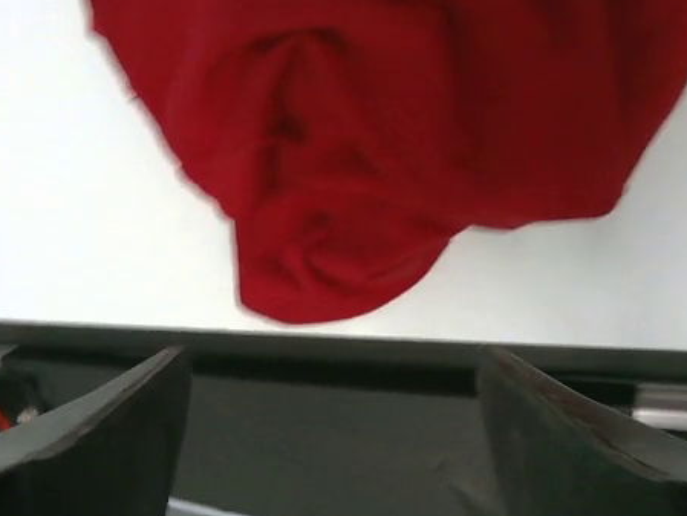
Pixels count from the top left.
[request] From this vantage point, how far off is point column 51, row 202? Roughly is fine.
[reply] Close to 0.40 m.
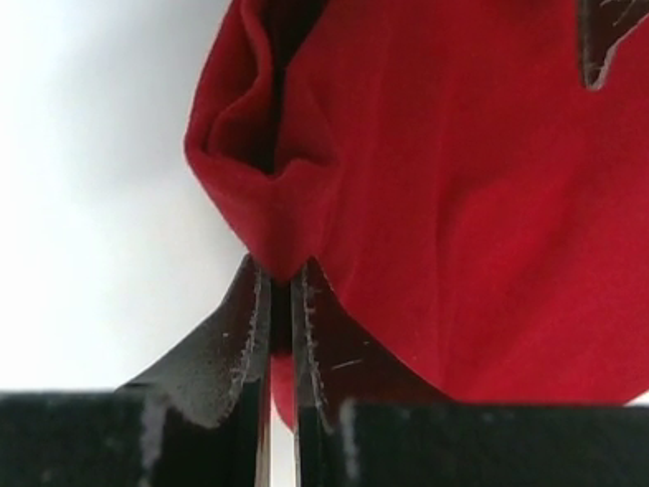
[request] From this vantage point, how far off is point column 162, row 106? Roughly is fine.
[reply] Close to 0.21 m.
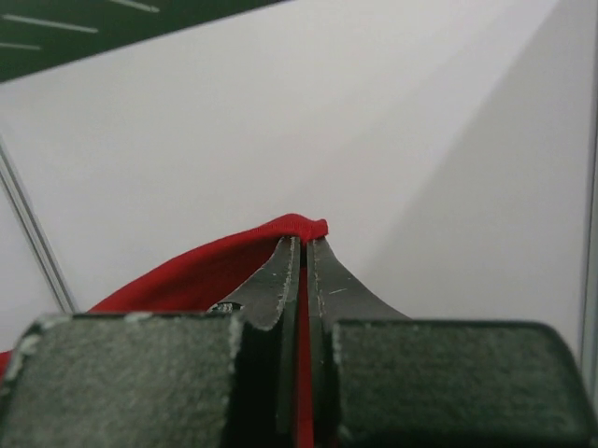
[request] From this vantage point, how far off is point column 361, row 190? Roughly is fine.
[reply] Close to 0.64 m.
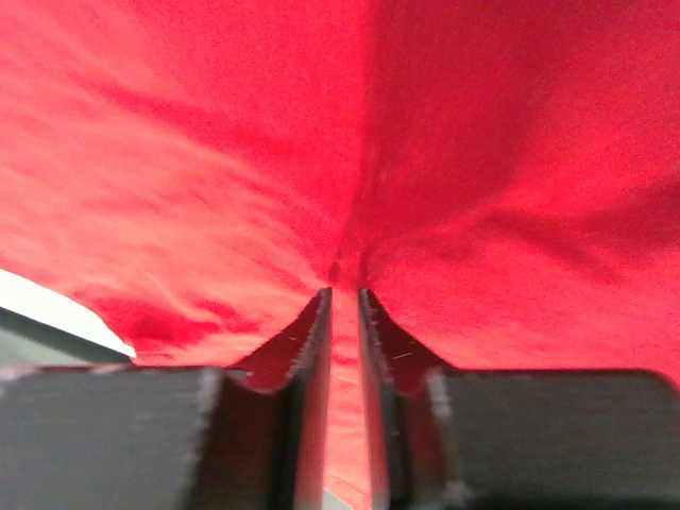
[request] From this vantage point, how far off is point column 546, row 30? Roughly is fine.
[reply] Close to 0.09 m.
